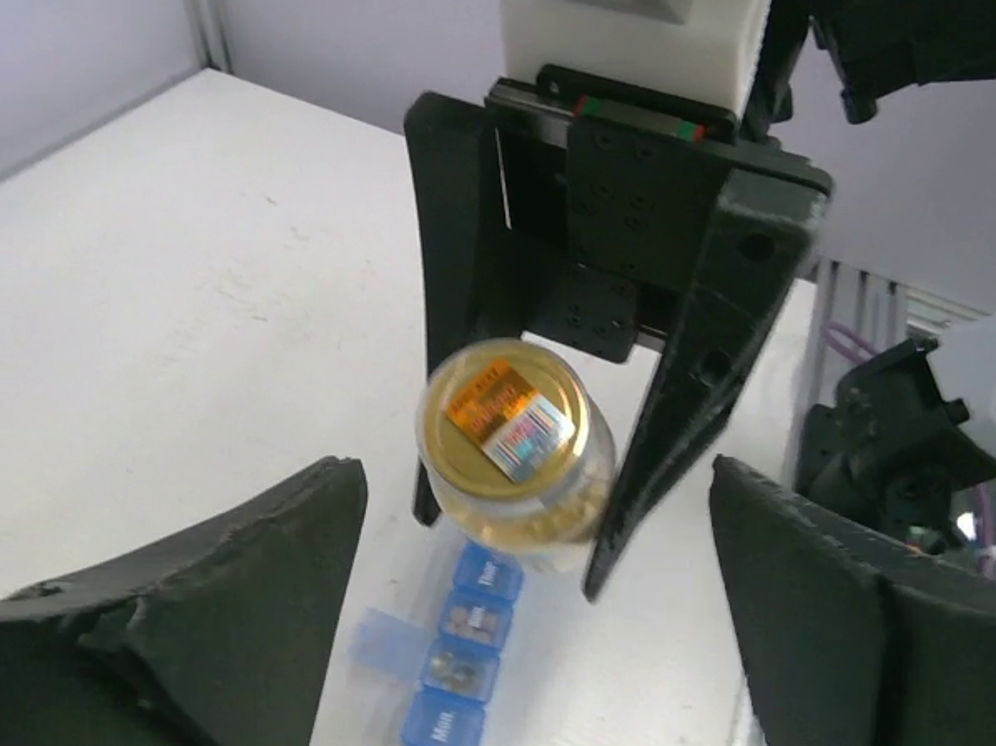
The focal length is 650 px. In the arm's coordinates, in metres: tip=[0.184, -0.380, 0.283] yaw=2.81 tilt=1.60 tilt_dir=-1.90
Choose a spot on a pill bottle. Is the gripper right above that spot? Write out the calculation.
Pill bottle: at (516, 441)
Where the gripper would land: (533, 472)
Error right in the image ≈ -0.005 m
Error up in the image ≈ 0.003 m
Image right, in the arm's axes = (cos(yaw), sin(yaw)) = (cos(2.81), sin(2.81)) = (-0.946, 0.326)
Image up, in the arm's axes = (-sin(yaw), cos(yaw)) = (-0.326, -0.946)
Move = error right · image right + error up · image up = -0.005 · (-0.946, 0.326) + 0.003 · (-0.326, -0.946) = (0.004, -0.004) m
New position = tip + move = (0.184, -0.380) + (0.004, -0.004) = (0.188, -0.384) m
Length of the move = √(0.004² + (-0.004)²) = 0.006 m
Lined up (within 0.02 m)? 0.006 < 0.02, so yes
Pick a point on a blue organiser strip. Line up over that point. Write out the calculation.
Blue organiser strip: at (444, 718)
Where the gripper would land: (533, 472)
Error right in the image ≈ -0.015 m
Error up in the image ≈ 0.010 m, ignoring height (the point only appears below the landing spot because of the viewpoint)
Image right, in the arm's axes = (cos(yaw), sin(yaw)) = (cos(2.81), sin(2.81)) = (-0.946, 0.326)
Image up, in the arm's axes = (-sin(yaw), cos(yaw)) = (-0.326, -0.946)
Move = error right · image right + error up · image up = -0.015 · (-0.946, 0.326) + 0.010 · (-0.326, -0.946) = (0.011, -0.014) m
New position = tip + move = (0.184, -0.380) + (0.011, -0.014) = (0.195, -0.394) m
Length of the move = √(0.011² + (-0.014)²) = 0.018 m
Lined up before the move (within 0.02 m)? 0.018 < 0.02, so yes
